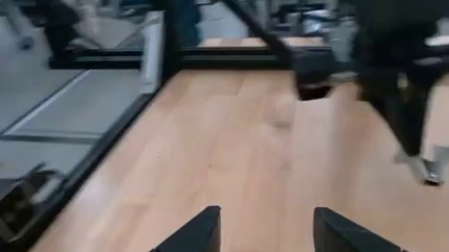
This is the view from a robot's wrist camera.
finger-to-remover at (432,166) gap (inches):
12
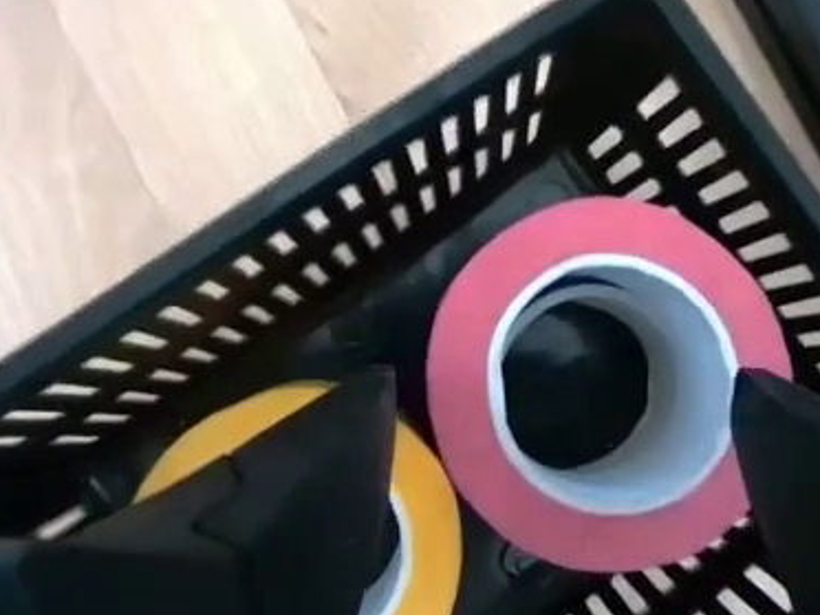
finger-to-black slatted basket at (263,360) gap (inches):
3
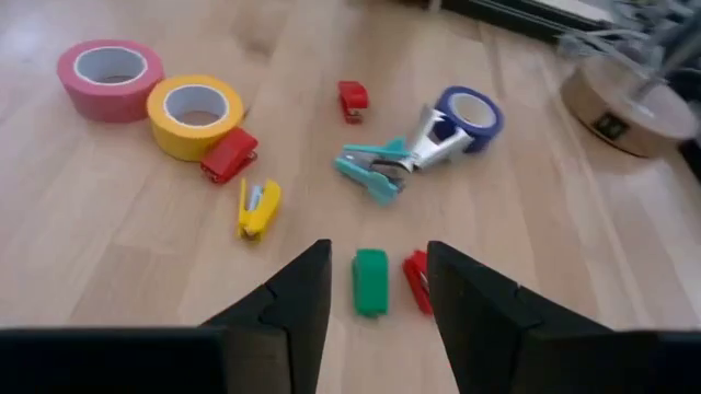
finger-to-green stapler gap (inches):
4
